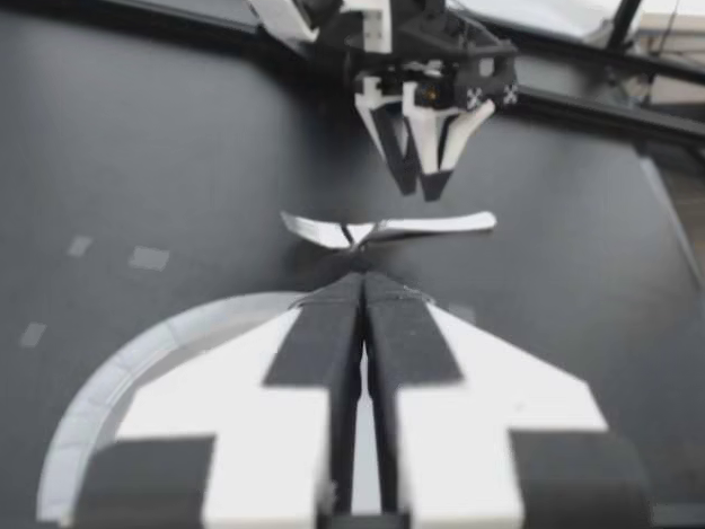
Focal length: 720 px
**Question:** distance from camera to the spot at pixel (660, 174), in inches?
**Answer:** 27.1 in.

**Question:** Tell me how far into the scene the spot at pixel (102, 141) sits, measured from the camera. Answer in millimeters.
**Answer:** 562 mm.

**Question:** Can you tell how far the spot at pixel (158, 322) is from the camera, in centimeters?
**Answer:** 44.3 cm.

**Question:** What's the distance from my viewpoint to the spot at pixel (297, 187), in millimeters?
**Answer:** 565 mm.

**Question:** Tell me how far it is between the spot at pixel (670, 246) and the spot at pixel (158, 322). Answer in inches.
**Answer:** 16.6 in.

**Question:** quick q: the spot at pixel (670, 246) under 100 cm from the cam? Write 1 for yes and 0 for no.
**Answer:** 1

